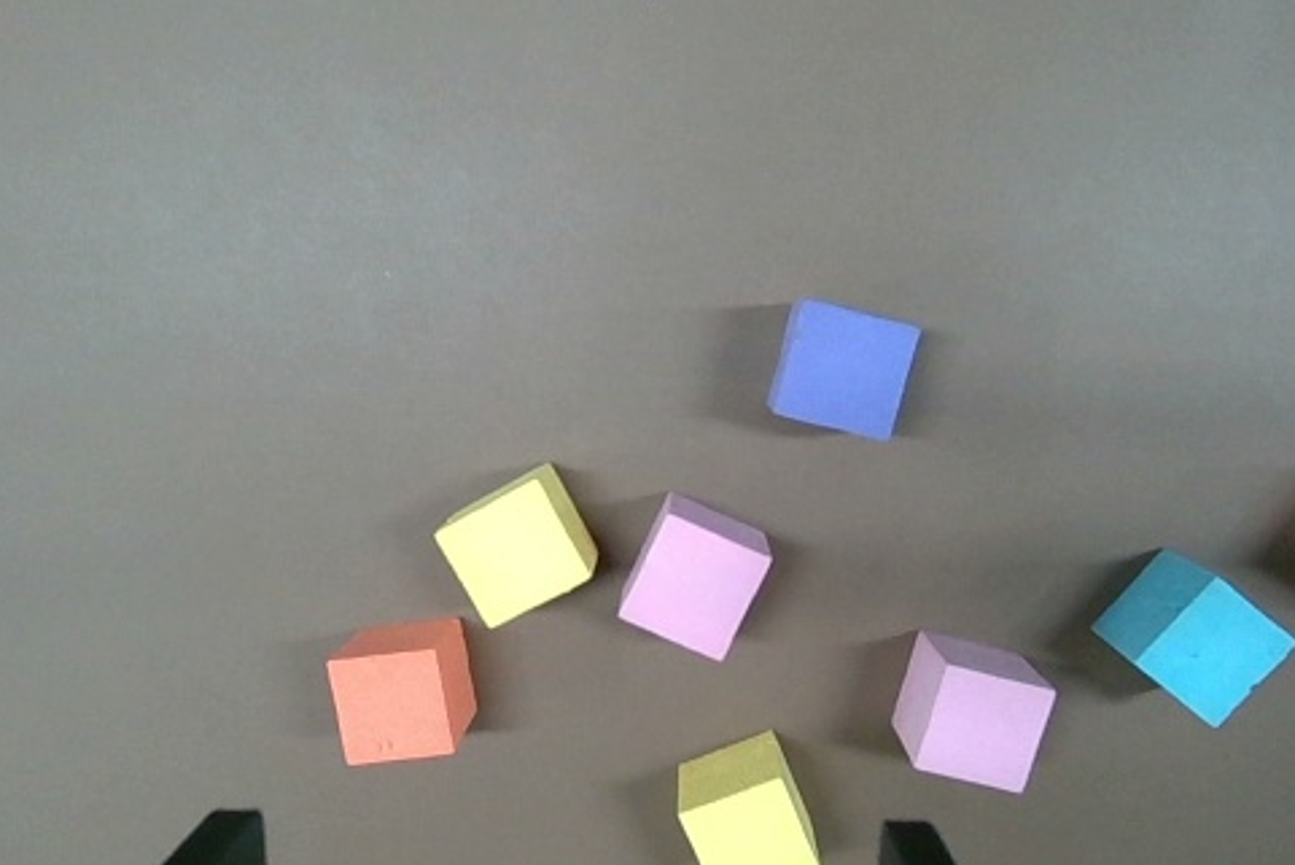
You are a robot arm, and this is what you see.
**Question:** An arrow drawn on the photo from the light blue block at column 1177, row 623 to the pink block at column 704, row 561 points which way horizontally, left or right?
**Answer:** left

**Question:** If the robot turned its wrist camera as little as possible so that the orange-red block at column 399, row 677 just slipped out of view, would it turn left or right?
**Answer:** right

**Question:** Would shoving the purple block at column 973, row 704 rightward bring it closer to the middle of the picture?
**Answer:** no

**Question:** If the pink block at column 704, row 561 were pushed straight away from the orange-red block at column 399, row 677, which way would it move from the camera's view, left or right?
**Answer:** right

